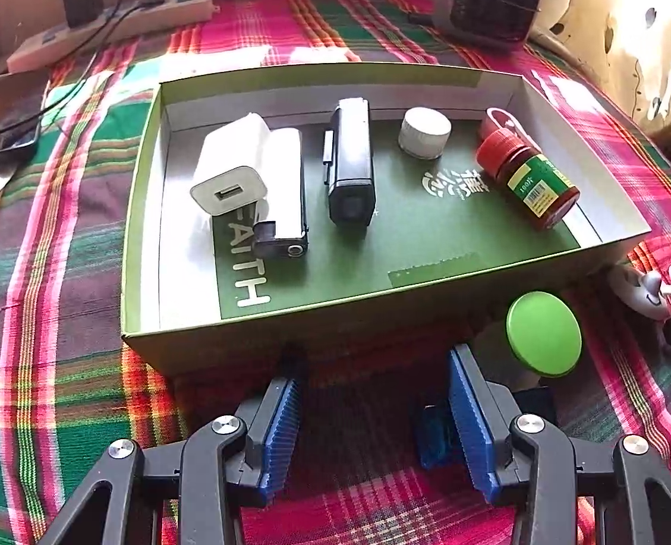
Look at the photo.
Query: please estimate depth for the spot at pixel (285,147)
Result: 17.7 centimeters
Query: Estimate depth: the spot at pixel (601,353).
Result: 14.1 centimeters
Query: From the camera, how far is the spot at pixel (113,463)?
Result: 6.3 centimeters
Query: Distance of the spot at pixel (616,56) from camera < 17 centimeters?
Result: nope
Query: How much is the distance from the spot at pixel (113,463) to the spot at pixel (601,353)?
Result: 19.5 centimeters
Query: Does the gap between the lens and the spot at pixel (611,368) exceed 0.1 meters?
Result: yep
